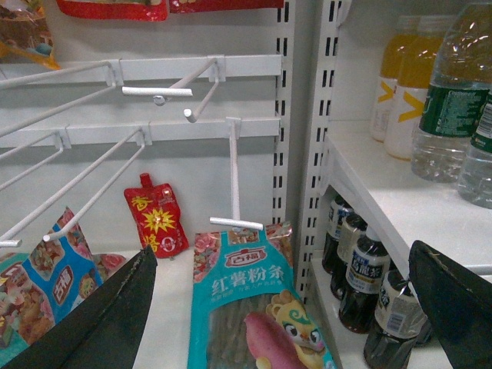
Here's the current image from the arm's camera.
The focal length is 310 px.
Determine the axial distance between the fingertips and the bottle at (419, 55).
0.344 m
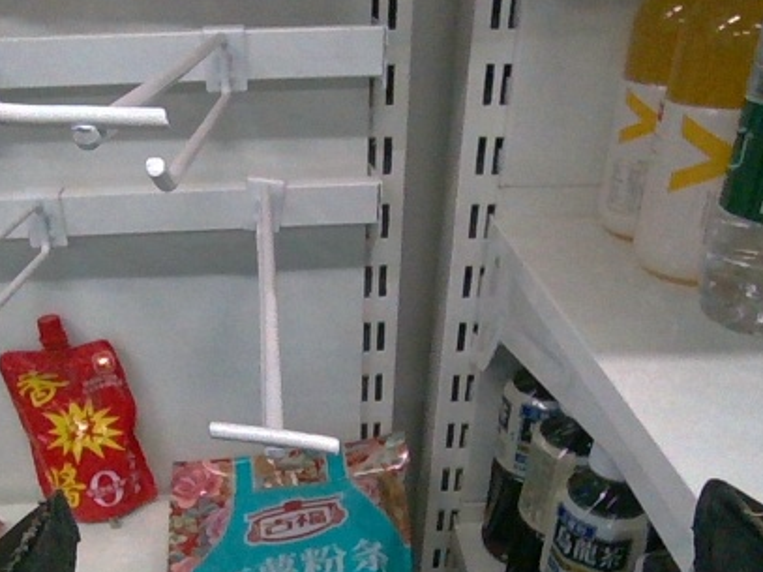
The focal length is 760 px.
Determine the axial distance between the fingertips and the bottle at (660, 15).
0.402 m
